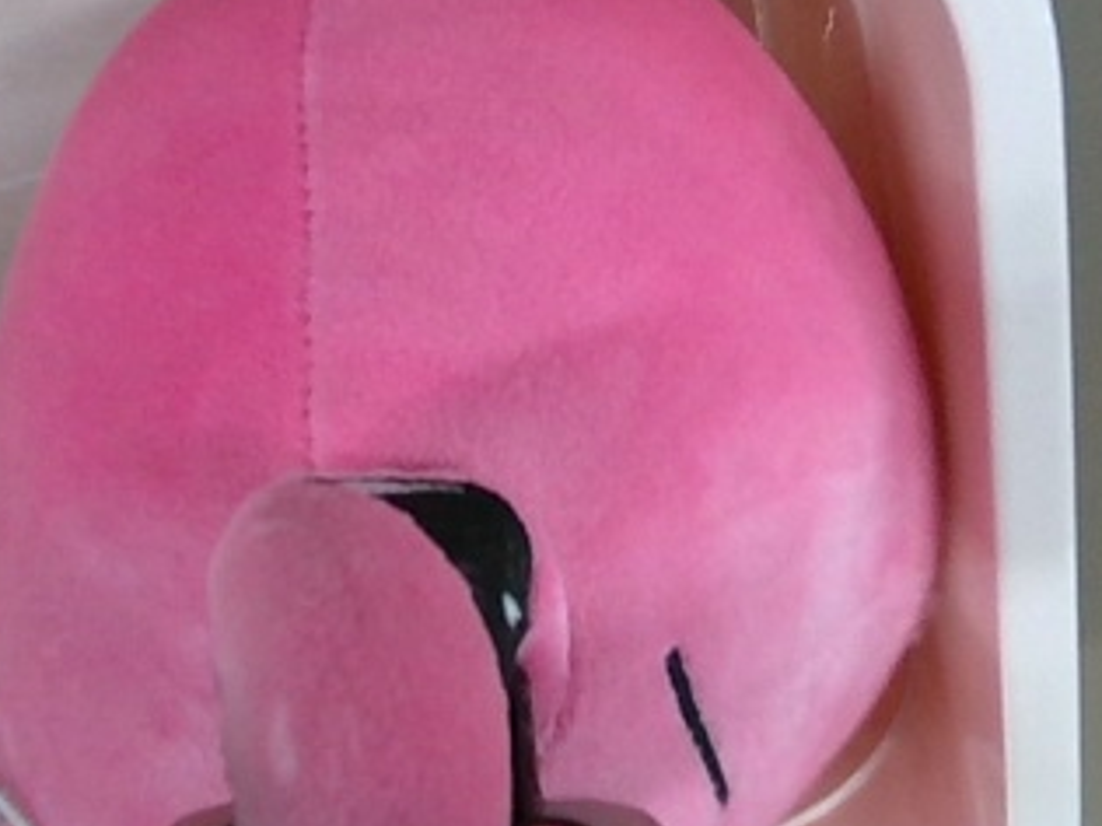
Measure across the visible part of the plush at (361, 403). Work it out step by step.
Actual size ≈ 14.3 cm
Edge pixels: (50, 170), (830, 756)
Size in pixels = √((830 - 50)² + (756 - 170)²) = 976 px
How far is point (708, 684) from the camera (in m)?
0.180
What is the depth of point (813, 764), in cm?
19.3
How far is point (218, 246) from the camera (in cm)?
18.2
